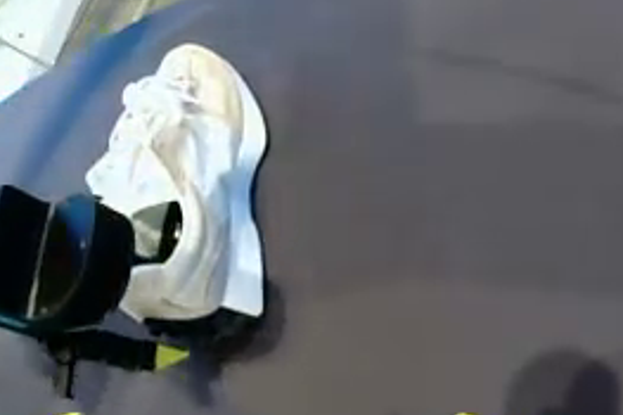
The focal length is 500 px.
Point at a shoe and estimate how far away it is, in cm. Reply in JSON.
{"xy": [188, 141], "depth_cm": 37.9}
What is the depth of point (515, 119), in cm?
32.1
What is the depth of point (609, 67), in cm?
28.6
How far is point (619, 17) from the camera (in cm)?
28.7
